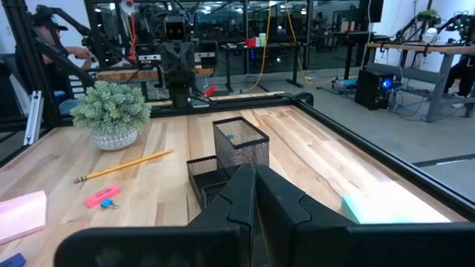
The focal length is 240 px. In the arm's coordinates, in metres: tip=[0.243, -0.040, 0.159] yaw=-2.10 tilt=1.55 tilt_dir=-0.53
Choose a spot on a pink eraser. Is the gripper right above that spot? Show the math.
Pink eraser: pixel (111, 191)
Spot straight below the gripper: below the picture
Offset right in the picture ≈ -0.217 m
Offset up in the picture ≈ 0.228 m
Picture right, in the arm's axes = (cos(yaw), sin(yaw)) = (cos(-2.10), sin(-2.10)) = (-0.505, -0.863)
Picture up, in the arm's axes = (-sin(yaw), cos(yaw)) = (0.863, -0.505)
Move = offset right * picture right + offset up * picture up = -0.217 * (-0.505, -0.863) + 0.228 * (0.863, -0.505) = (0.306, 0.072) m
Goal = tip + move = (0.243, -0.040) + (0.306, 0.072) = (0.549, 0.032) m
Distance to move = sqrt(0.306^2 + 0.072^2) = 0.314 m
Lined up (within 0.02 m)? 0.314 >= 0.02, so no
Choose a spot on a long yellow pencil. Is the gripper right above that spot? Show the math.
Long yellow pencil: pixel (86, 177)
Spot straight below the gripper: below the picture
Offset right in the picture ≈ -0.285 m
Offset up in the picture ≈ 0.272 m
Picture right, in the arm's axes = (cos(yaw), sin(yaw)) = (cos(-2.10), sin(-2.10)) = (-0.505, -0.863)
Picture up, in the arm's axes = (-sin(yaw), cos(yaw)) = (0.863, -0.505)
Move = offset right * picture right + offset up * picture up = -0.285 * (-0.505, -0.863) + 0.272 * (0.863, -0.505) = (0.379, 0.109) m
Goal = tip + move = (0.243, -0.040) + (0.379, 0.109) = (0.622, 0.069) m
Distance to move = sqrt(0.379^2 + 0.109^2) = 0.394 m
Lined up (within 0.02 m)? 0.394 >= 0.02, so no
